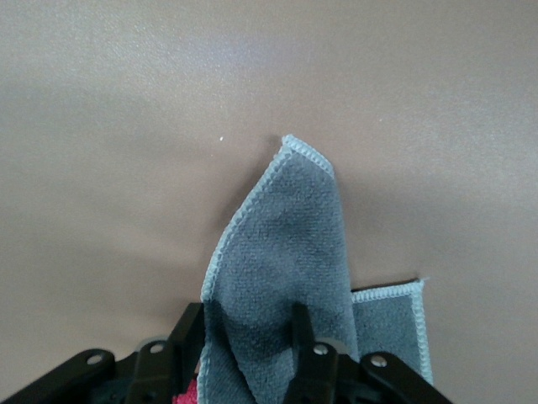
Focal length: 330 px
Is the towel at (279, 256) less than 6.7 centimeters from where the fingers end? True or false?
True.
